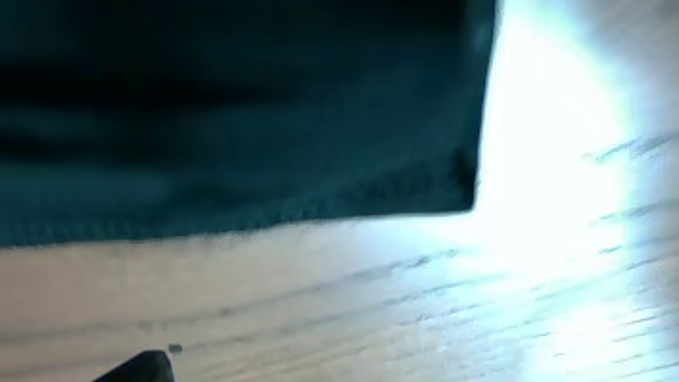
Figure out whether point (x=83, y=344) or point (x=361, y=127) is nearer the camera.
point (x=361, y=127)
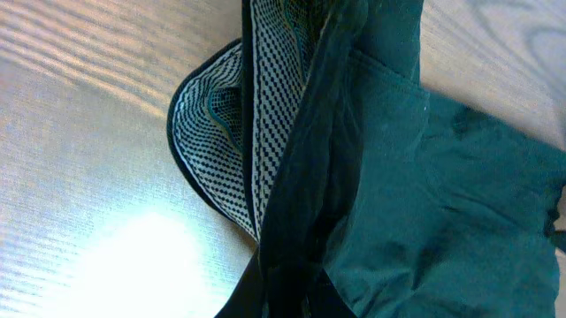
Figure out whether point (x=431, y=251) or point (x=181, y=68) is nearer the camera.
point (x=181, y=68)
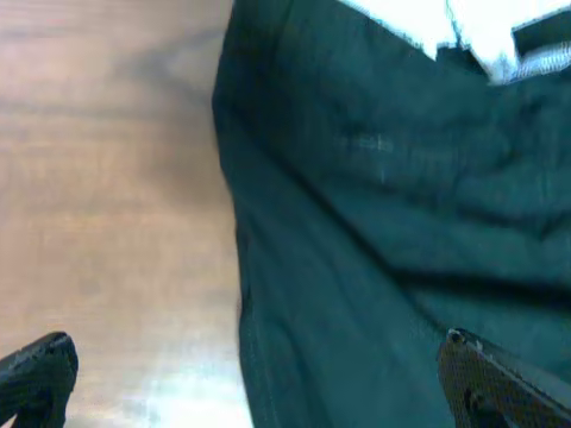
Figure out whether point (x=31, y=227) or point (x=520, y=208) is nearer the camera.
point (x=31, y=227)
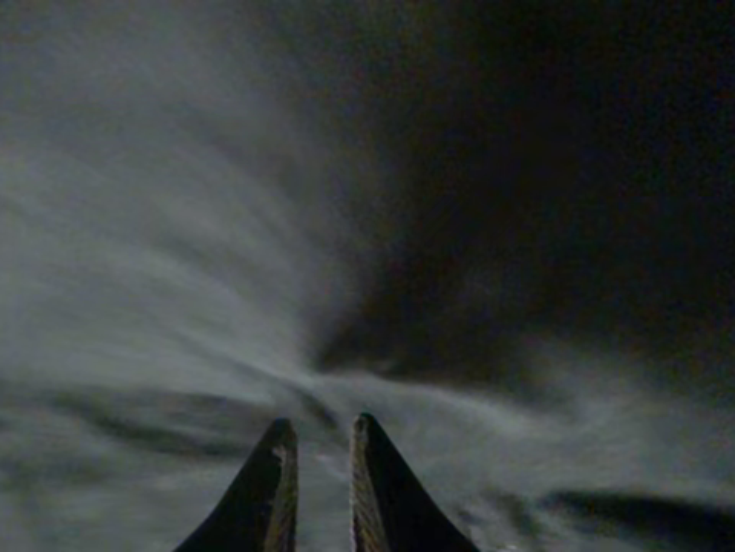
Figure out whether point (x=619, y=111) or point (x=585, y=468) is nearer the camera.
point (x=619, y=111)
